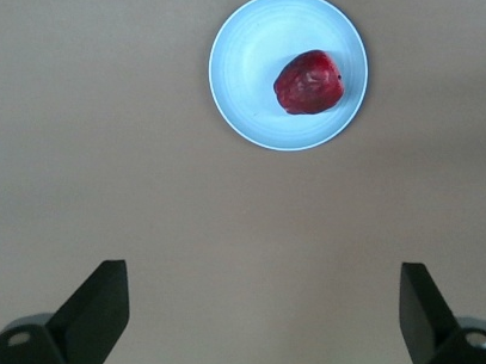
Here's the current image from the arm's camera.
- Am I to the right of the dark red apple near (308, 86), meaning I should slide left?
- No
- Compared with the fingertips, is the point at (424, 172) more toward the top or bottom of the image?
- Top
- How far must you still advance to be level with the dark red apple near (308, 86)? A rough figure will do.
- Approx. 390 mm
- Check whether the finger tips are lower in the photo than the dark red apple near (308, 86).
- Yes
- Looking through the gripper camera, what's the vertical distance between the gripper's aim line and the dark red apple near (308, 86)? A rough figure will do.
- Up 62 mm
